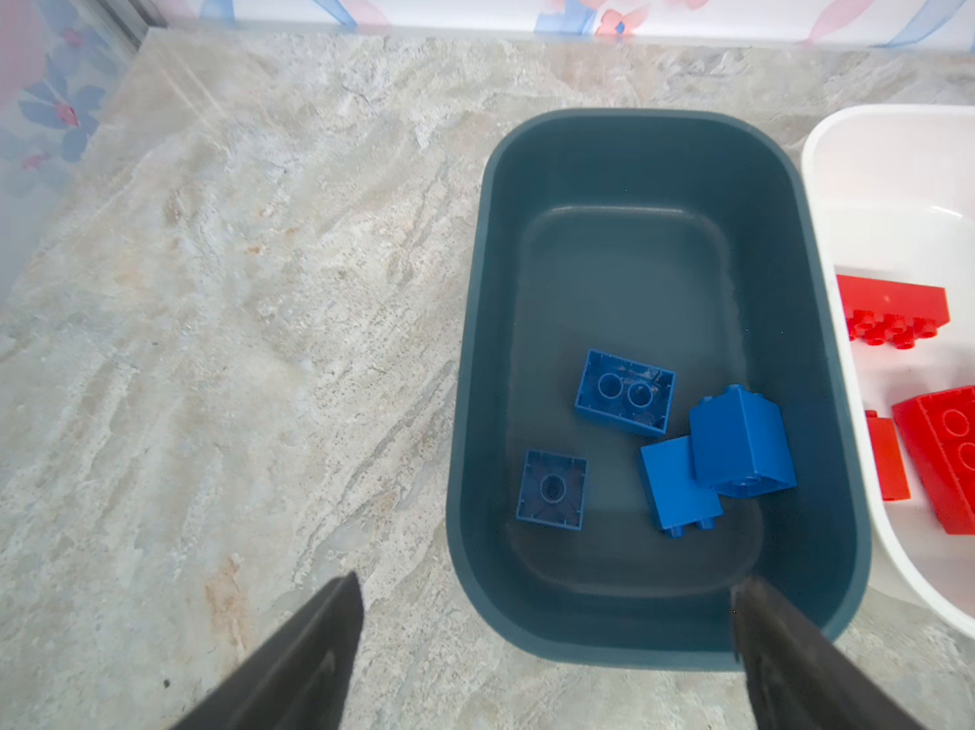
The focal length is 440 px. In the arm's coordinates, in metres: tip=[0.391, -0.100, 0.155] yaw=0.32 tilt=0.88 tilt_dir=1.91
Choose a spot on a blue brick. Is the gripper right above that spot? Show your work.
Blue brick: at (681, 504)
Where the gripper would land: (548, 574)
Gap right in the image: about 0.066 m
Gap up in the image: about 0.029 m
Image right, in the arm's axes = (cos(yaw), sin(yaw)) = (cos(0.32), sin(0.32)) = (0.949, 0.315)
Image up, in the arm's axes = (-sin(yaw), cos(yaw)) = (-0.315, 0.949)
Move = gap right * image right + gap up * image up = 0.066 * (0.949, 0.315) + 0.029 * (-0.315, 0.949) = (0.053, 0.048) m
Target = tip + move = (0.391, -0.100) + (0.053, 0.048) = (0.444, -0.052) m
Length of the move = sqrt(0.053^2 + 0.048^2) = 0.072 m
Lined up (within 0.02 m)? 0.072 >= 0.02, so no
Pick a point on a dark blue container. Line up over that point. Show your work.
Dark blue container: at (646, 244)
Where the gripper would land: (548, 574)
Gap right in the image: about 0.065 m
Gap up in the image: about 0.179 m
Image right, in the arm's axes = (cos(yaw), sin(yaw)) = (cos(0.32), sin(0.32)) = (0.949, 0.315)
Image up, in the arm's axes = (-sin(yaw), cos(yaw)) = (-0.315, 0.949)
Move = gap right * image right + gap up * image up = 0.065 * (0.949, 0.315) + 0.179 * (-0.315, 0.949) = (0.005, 0.190) m
Target = tip + move = (0.391, -0.100) + (0.005, 0.190) = (0.396, 0.090) m
Length of the move = sqrt(0.005^2 + 0.190^2) = 0.190 m
Lined up before moving (within 0.02 m)? 0.190 >= 0.02, so no
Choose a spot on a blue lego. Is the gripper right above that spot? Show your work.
Blue lego: at (742, 460)
Where the gripper would land: (548, 574)
Gap right in the image: about 0.087 m
Gap up in the image: about 0.044 m
Image right, in the arm's axes = (cos(yaw), sin(yaw)) = (cos(0.32), sin(0.32)) = (0.949, 0.315)
Image up, in the arm's axes = (-sin(yaw), cos(yaw)) = (-0.315, 0.949)
Move = gap right * image right + gap up * image up = 0.087 * (0.949, 0.315) + 0.044 * (-0.315, 0.949) = (0.069, 0.069) m
Target = tip + move = (0.391, -0.100) + (0.069, 0.069) = (0.460, -0.031) m
Length of the move = sqrt(0.069^2 + 0.069^2) = 0.098 m
Lined up (within 0.02 m)? 0.098 >= 0.02, so no
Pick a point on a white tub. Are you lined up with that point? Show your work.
White tub: at (974, 201)
Where the gripper would land: (548, 574)
Gap right in the image: about 0.269 m
Gap up in the image: about 0.196 m
Image right, in the arm's axes = (cos(yaw), sin(yaw)) = (cos(0.32), sin(0.32)) = (0.949, 0.315)
Image up, in the arm's axes = (-sin(yaw), cos(yaw)) = (-0.315, 0.949)
Move = gap right * image right + gap up * image up = 0.269 * (0.949, 0.315) + 0.196 * (-0.315, 0.949) = (0.194, 0.271) m
Target = tip + move = (0.391, -0.100) + (0.194, 0.271) = (0.585, 0.171) m
Length of the move = sqrt(0.194^2 + 0.271^2) = 0.333 m
Lined up (within 0.02 m)? 0.333 >= 0.02, so no
